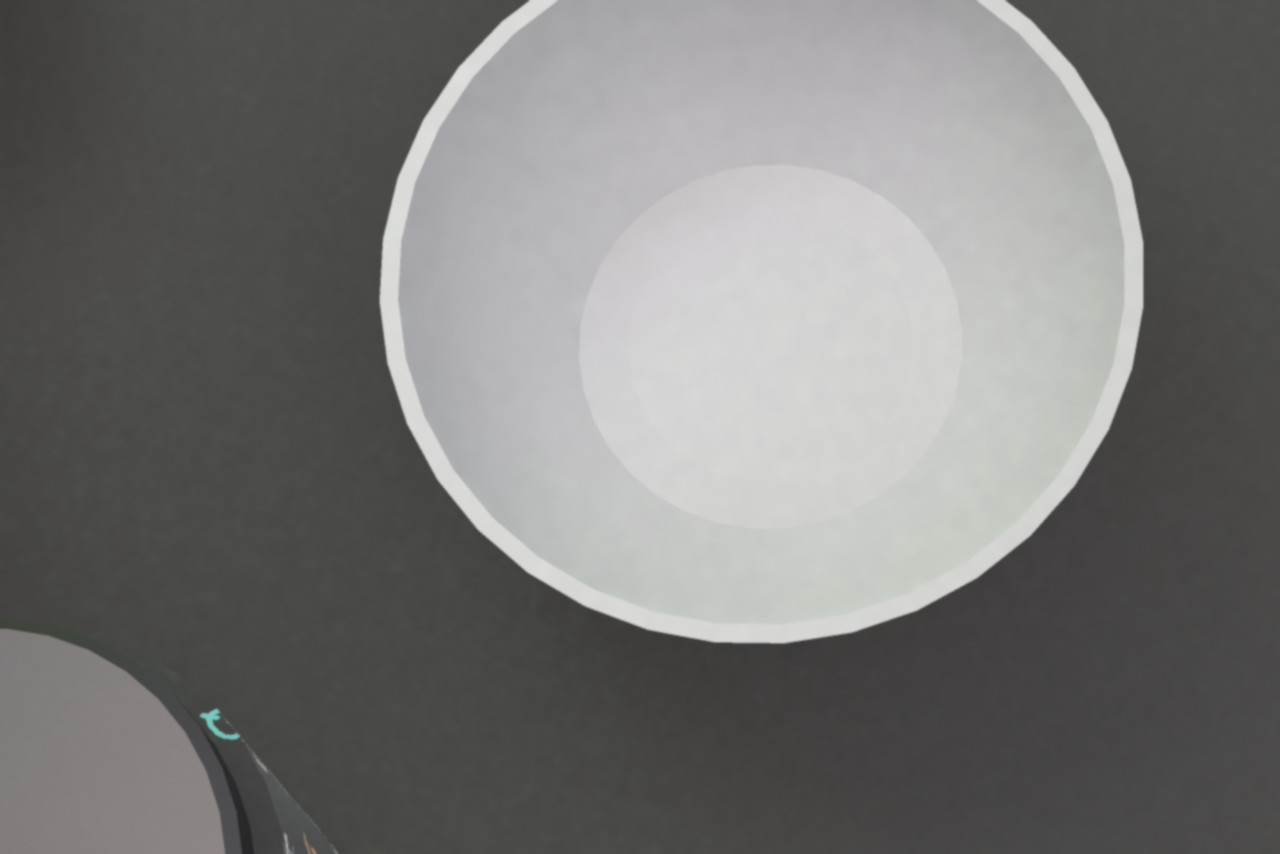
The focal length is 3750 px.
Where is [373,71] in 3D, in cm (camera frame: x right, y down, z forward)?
(-4.8, -6.4, 67.6)

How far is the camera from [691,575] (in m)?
0.627

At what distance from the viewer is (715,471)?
64.4cm

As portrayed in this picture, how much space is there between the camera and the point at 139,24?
0.682 metres

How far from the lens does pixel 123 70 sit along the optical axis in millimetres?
680

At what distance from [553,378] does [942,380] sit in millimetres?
67

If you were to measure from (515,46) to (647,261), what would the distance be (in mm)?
48

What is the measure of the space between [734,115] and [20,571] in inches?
5.82

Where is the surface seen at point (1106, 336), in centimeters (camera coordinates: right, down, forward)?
(7.6, -1.5, 61.3)

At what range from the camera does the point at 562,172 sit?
0.651m

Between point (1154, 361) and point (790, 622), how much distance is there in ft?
0.300

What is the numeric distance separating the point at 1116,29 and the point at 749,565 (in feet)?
0.394

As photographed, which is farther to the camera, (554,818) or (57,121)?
(57,121)

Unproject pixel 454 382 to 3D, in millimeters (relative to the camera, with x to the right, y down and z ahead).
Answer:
(-31, -7, 629)

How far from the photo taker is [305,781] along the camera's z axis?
638 millimetres

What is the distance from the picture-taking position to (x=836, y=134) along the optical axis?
0.655 m

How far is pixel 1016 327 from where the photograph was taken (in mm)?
639

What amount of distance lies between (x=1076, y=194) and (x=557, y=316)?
9.3cm

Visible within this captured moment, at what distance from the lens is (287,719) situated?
64.2 centimetres
